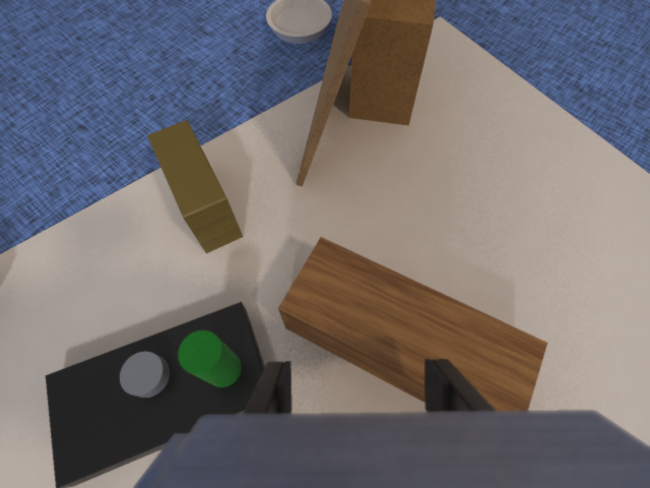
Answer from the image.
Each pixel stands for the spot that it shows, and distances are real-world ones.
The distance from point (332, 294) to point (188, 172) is 3.9 in.
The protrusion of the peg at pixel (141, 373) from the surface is 0.4 in.
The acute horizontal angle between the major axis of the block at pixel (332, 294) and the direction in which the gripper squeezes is 29 degrees.
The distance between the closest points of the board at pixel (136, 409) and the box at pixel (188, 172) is 1.6 in.
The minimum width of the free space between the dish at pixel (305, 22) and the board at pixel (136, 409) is 8.5 in.
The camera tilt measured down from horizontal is 64 degrees.
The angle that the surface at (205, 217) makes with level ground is 90 degrees.
